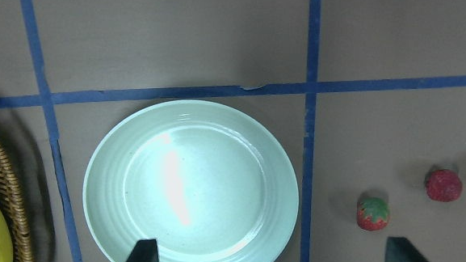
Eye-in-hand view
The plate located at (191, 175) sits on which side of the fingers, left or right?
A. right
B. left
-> B
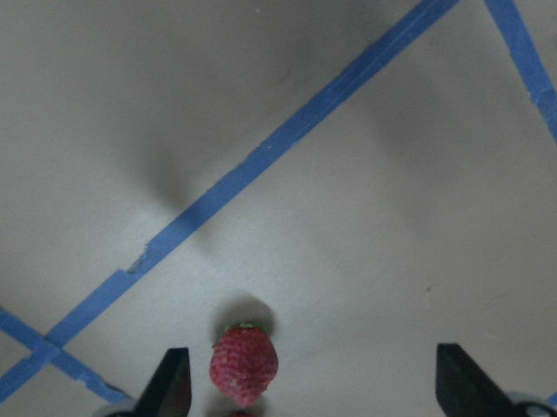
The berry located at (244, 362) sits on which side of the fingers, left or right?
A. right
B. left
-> B
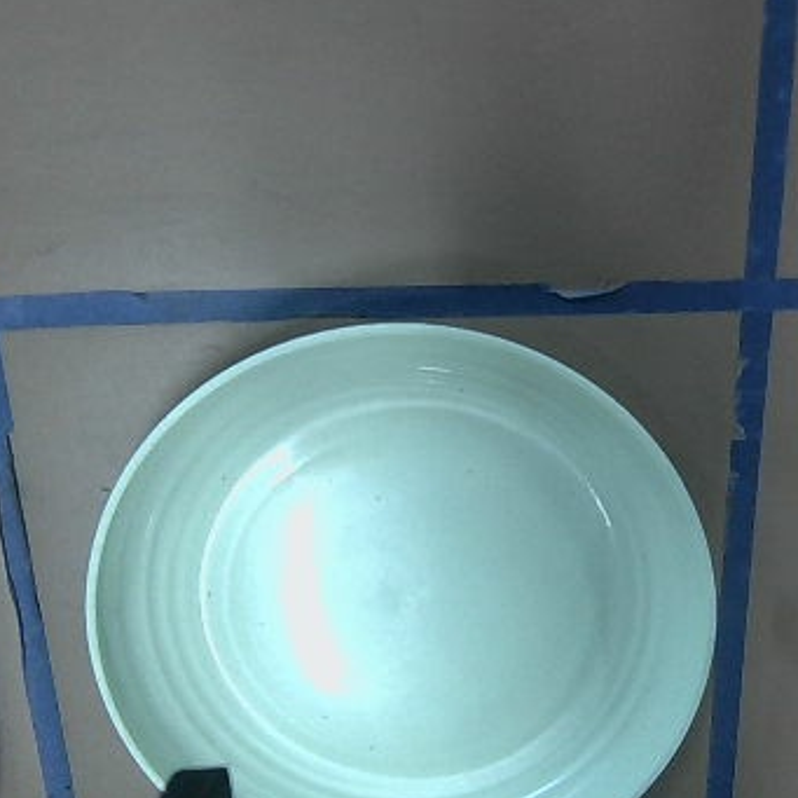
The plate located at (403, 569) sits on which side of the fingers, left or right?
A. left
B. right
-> A
